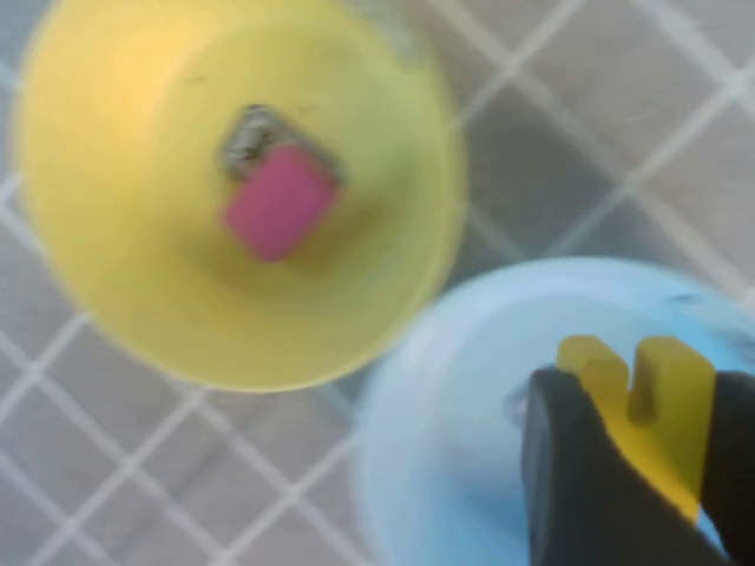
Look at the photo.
> How wide is the pink block at 289,193, so I know how far to open the claw? No need to be exact.
About 3 cm across.
> Estimate the true distance between the pink block at 289,193 and the yellow bowl at 137,91. No need to be exact.
It's about 6 cm.
